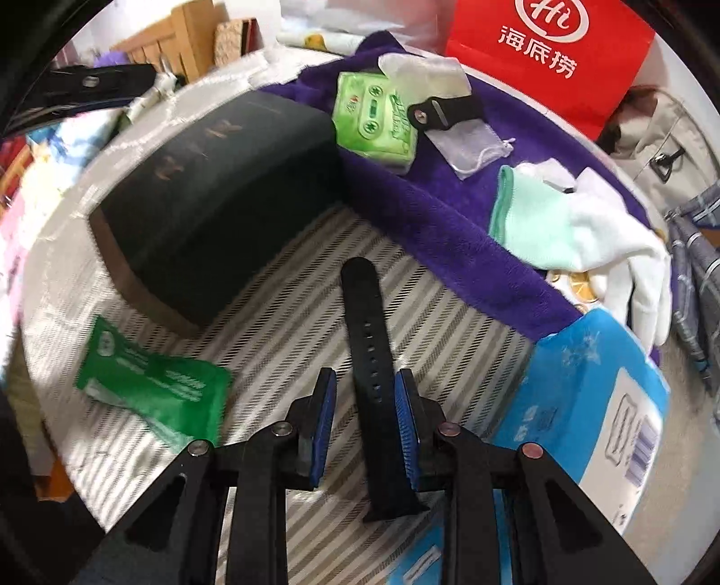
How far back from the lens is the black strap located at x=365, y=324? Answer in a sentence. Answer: Along the camera's viewing axis, the black strap located at x=365, y=324 is 13.8cm out.
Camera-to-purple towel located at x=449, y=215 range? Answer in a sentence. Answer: The purple towel located at x=449, y=215 lies at roughly 12.0cm from the camera.
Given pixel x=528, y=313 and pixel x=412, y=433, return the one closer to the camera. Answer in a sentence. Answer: Looking at pixel x=528, y=313 and pixel x=412, y=433, the camera sits closer to pixel x=412, y=433.
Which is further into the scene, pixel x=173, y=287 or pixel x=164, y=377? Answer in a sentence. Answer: Out of pixel x=173, y=287 and pixel x=164, y=377, the one further from the camera is pixel x=164, y=377.
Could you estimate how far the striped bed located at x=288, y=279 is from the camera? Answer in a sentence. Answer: As far as I can tell, the striped bed located at x=288, y=279 is 14.4cm from the camera.
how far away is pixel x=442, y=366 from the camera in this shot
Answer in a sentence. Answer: From where the picture was taken, pixel x=442, y=366 is about 13.4cm away.
